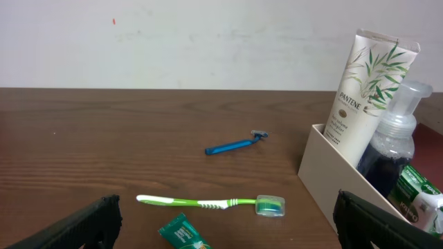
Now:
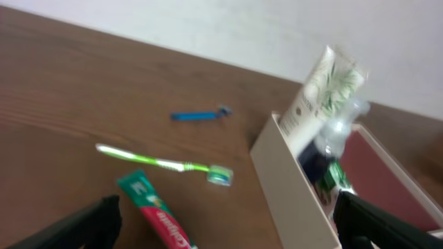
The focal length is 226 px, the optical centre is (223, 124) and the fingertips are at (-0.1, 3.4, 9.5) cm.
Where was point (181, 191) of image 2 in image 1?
[229, 231]
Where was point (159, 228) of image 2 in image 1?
out of view
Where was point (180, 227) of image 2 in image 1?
out of view
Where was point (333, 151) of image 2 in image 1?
[400, 150]
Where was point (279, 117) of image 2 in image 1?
[322, 127]
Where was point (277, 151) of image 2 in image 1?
[330, 162]
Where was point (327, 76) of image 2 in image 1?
[365, 65]
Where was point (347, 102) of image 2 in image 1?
[401, 88]
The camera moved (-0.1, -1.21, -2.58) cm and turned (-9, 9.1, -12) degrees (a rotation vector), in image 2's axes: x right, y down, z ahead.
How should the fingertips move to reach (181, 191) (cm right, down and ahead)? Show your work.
Same point in image 1: (229, 231)
Lens distortion: small
With the camera's turn undone = (229, 231) rotated by (9, -9.1, 12) degrees = (176, 187)
Disparity in x = 176 − 181 = -5 px, too small to triangulate
Depth by eye ≈ 30.3 cm
Right of the camera = (x − centre x) × depth / focal length = (181 − 223) × 30.3 / 226 = -5.6 cm
Down from the camera = (y − centre y) × depth / focal length = (191 − 124) × 30.3 / 226 = 9.0 cm
From the fingertips = (right, down, depth) − fingertips = (-5.6, 9.0, 30.3) − (-0.1, 3.4, 9.5) = (-5.5, 5.6, 20.8) cm
Between the fingers? no
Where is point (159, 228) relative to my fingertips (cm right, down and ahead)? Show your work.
Same point in image 1: out of view, so can't triangulate
Depth by eye ≈ 24.5 cm
Right of the camera = (x − centre x) × depth / focal length = (159 − 223) × 24.5 / 226 = -6.9 cm
Down from the camera = (y − centre y) × depth / focal length = (228 − 124) × 24.5 / 226 = 11.3 cm
From the fingertips = (right, down, depth) − fingertips = (-6.9, 11.3, 24.5) − (-0.1, 3.4, 9.5) = (-6.8, 7.9, 15.0) cm
Between the fingers? no
